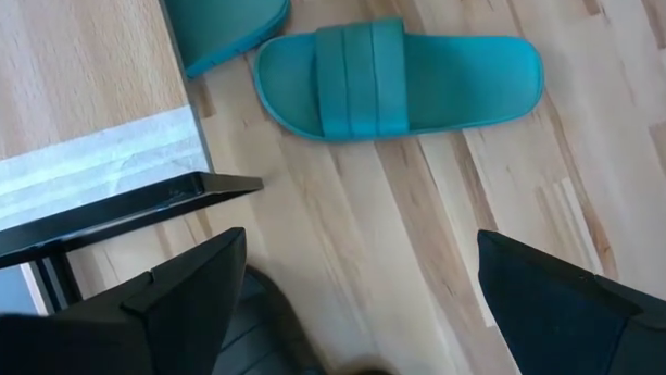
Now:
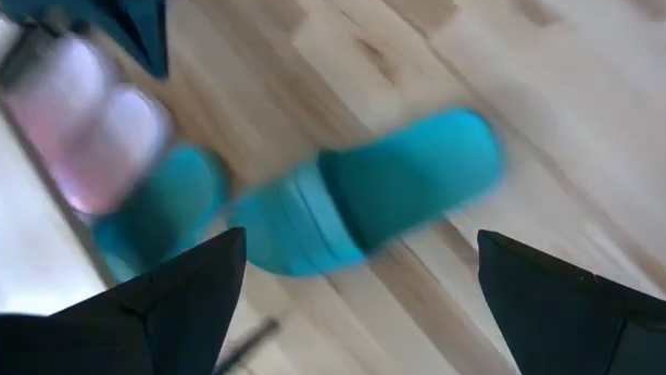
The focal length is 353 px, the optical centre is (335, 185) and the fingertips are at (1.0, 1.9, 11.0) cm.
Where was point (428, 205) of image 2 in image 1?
[462, 114]
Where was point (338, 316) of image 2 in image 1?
[329, 192]
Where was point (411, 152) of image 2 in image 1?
[465, 59]
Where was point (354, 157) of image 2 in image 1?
[415, 40]
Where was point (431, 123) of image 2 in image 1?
[496, 43]
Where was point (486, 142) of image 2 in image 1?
[531, 75]
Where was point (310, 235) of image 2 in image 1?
[364, 95]
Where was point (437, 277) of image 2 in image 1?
[436, 183]
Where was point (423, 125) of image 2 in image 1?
[485, 41]
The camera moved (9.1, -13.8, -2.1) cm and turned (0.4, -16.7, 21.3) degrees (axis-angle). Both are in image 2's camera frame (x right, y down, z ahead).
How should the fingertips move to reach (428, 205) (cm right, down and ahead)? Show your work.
In image 1: (462, 114)
Lens distortion: small
With the camera's turn undone = (462, 114) rotated by (-0.4, 16.7, -21.3) degrees = (550, 38)
Parallax in y = 38 - 205 = -167 px
Pixels from centre = 38 - 185 = -147 px
Depth = (focal length * move down - pixels from centre * move ahead) / parallax = (353 * (-13.8) - (-147) * (-2.1)) / (-167) = (-4871.4 - 308.7) / (-167) = -5180.1 / (-167) = 31.0 cm
Right of the camera = (x - centre x) * depth / focal length = (428 - 335) * 31.0 / 353 = 8.2 cm
Down from the camera = (y - centre y) * depth / focal length = (205 - 185) * 31.0 / 353 = 1.8 cm
Offset = (right, down, depth) - fingertips = (8.2, 1.8, 31.0) - (1.0, 1.9, 11.0) = (7.2, -0.1, 20.0) cm
If I closed now, would that point be between the fingertips? no
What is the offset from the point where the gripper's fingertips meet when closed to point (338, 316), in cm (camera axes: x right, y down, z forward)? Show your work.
In image 1: (329, 192)
Lens distortion: small
With the camera's turn undone = (329, 192) rotated by (-0.4, 16.7, -21.3) degrees = (436, 177)
Parallax in y = 177 - 316 = -139 px
Pixels from centre = 177 - 185 = -8 px
Depth = (focal length * move down - pixels from centre * move ahead) / parallax = (353 * (-13.8) - (-8) * (-2.1)) / (-139) = (-4871.4 - 16.8) / (-139) = -4888.2 / (-139) = 35.2 cm
Right of the camera = (x - centre x) * depth / focal length = (338 - 335) * 35.2 / 353 = 0.3 cm
Down from the camera = (y - centre y) * depth / focal length = (316 - 185) * 35.2 / 353 = 13.1 cm
Offset = (right, down, depth) - fingertips = (0.3, 13.1, 35.2) - (1.0, 1.9, 11.0) = (-0.7, 11.2, 24.2) cm
If I closed now, would that point be between the fingertips? no
